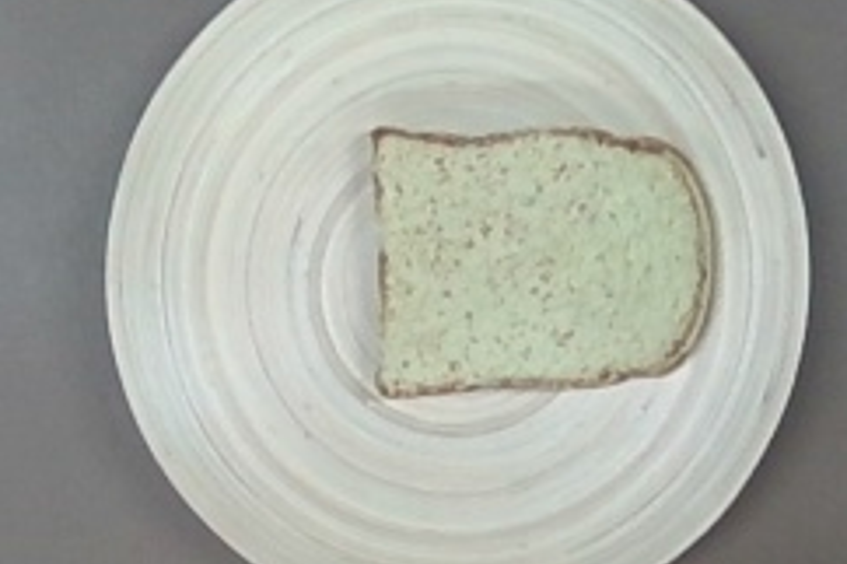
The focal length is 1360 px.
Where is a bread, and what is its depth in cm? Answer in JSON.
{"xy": [551, 260], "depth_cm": 58.2}
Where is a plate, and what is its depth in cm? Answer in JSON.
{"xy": [463, 513], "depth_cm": 61.8}
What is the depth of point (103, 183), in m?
0.624
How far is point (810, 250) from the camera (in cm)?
61.2
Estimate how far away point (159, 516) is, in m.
0.646
